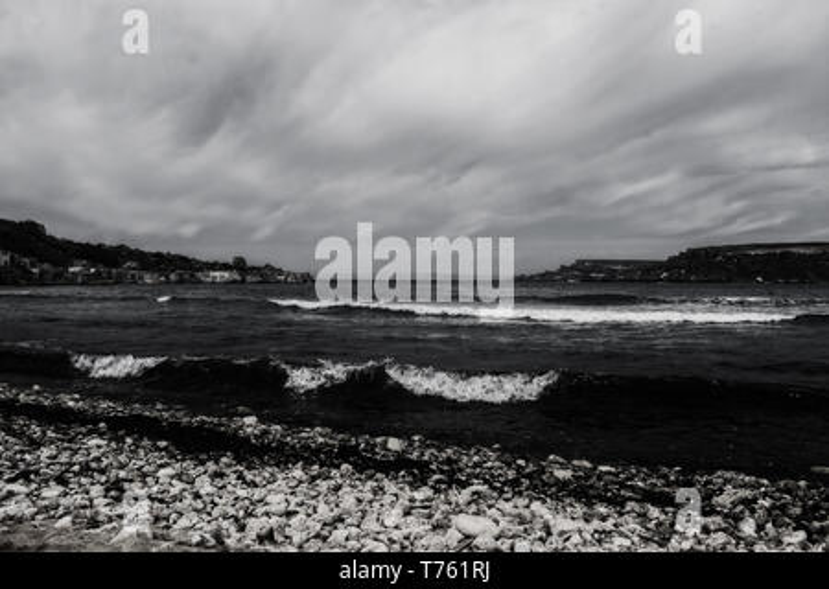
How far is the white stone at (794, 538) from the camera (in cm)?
585.4
